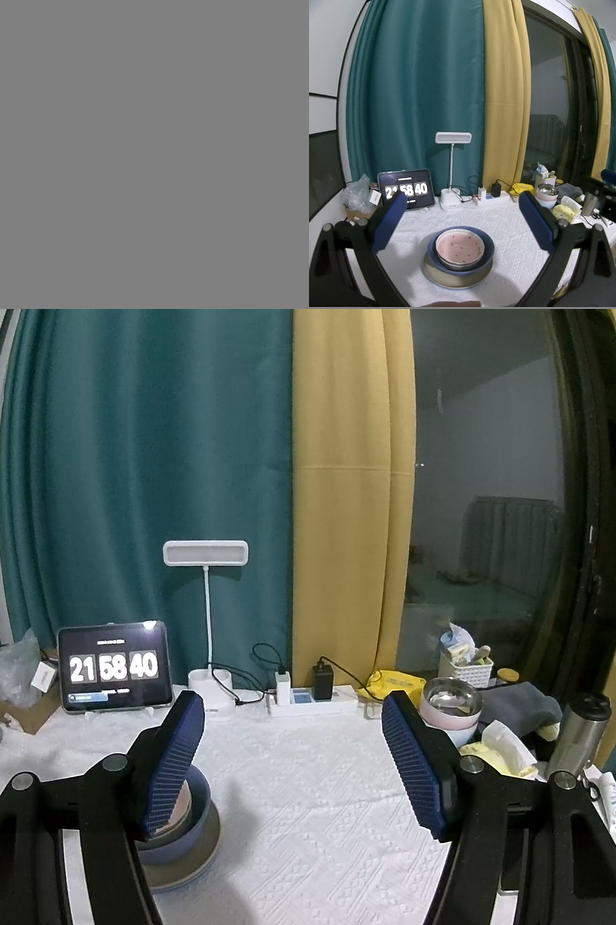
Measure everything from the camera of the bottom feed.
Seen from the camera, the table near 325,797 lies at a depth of 44.7 centimetres.
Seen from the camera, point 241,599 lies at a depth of 64.8 centimetres.
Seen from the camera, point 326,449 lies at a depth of 53.9 centimetres.
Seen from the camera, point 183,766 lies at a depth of 9.5 centimetres.
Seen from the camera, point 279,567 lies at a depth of 64.8 centimetres.
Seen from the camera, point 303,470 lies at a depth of 55.6 centimetres.
